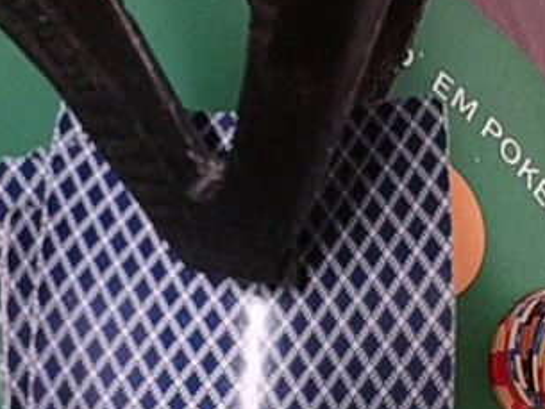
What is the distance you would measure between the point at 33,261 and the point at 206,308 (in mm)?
22

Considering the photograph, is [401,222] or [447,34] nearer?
[401,222]

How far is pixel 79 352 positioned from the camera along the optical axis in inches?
2.71

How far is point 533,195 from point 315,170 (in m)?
0.168

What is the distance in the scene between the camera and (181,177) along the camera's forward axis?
7.4 centimetres

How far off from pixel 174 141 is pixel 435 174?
3.4 centimetres

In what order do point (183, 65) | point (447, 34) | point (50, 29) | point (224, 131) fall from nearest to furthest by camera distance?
point (50, 29), point (224, 131), point (183, 65), point (447, 34)

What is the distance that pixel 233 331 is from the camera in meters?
0.074

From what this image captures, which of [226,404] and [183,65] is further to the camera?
[183,65]

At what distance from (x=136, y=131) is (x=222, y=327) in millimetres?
26

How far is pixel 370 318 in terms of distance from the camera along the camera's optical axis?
7.6 centimetres

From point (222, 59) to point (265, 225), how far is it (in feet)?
0.379

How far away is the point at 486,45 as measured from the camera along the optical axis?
22.3cm

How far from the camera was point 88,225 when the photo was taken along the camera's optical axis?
0.073 metres

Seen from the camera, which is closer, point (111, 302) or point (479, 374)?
point (111, 302)

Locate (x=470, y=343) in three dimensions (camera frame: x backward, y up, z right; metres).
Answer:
(-0.179, -0.042, 0.062)

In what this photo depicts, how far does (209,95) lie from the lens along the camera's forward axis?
17.2cm

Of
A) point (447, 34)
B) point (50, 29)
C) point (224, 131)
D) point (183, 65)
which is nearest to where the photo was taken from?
point (50, 29)

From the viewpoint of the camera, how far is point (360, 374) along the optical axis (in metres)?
0.074

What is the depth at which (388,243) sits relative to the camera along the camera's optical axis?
0.077m

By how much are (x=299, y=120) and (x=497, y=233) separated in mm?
154

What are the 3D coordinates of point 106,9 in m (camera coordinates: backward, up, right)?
(-0.067, 0.023, -0.019)

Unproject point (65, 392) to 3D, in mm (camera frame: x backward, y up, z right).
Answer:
(-67, -22, -25)
